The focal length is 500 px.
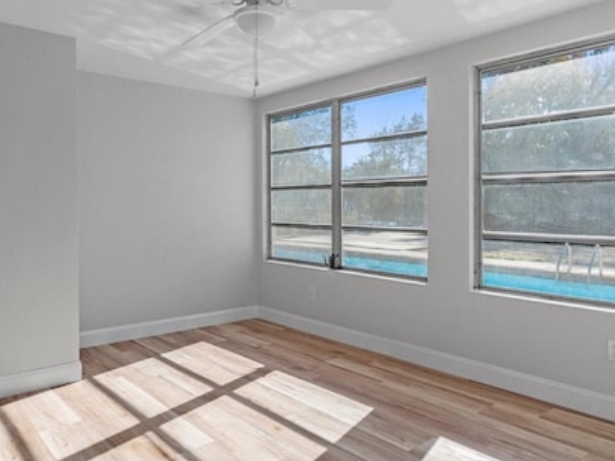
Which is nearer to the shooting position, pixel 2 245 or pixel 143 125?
pixel 2 245

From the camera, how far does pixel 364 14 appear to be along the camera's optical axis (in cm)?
320

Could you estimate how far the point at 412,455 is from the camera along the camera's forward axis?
269cm

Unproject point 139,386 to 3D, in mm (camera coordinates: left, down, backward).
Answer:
(1214, 1117, -3529)

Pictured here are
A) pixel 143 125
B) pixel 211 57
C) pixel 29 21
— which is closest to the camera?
pixel 29 21

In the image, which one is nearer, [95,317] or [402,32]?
[402,32]

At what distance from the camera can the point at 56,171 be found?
11.4 ft

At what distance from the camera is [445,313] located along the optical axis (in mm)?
4029

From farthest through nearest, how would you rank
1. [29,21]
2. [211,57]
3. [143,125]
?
[143,125] → [211,57] → [29,21]

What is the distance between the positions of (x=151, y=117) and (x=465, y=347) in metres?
3.51

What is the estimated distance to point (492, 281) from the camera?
384 centimetres

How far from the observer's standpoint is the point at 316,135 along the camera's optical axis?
5239 mm

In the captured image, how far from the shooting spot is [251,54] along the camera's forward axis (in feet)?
13.1

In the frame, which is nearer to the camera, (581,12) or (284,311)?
(581,12)

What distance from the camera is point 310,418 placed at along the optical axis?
10.2 ft

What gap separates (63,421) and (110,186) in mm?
2281

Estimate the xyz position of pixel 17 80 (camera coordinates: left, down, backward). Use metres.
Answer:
(2.03, -1.05, -3.25)

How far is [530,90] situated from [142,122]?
3.40 metres

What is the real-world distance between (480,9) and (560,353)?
2.27 meters

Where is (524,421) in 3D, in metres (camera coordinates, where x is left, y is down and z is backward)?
(-1.28, 1.13, -3.16)

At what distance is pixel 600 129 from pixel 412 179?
144cm

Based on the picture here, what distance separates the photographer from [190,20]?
3.14 metres

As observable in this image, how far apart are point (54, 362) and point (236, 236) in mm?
2501
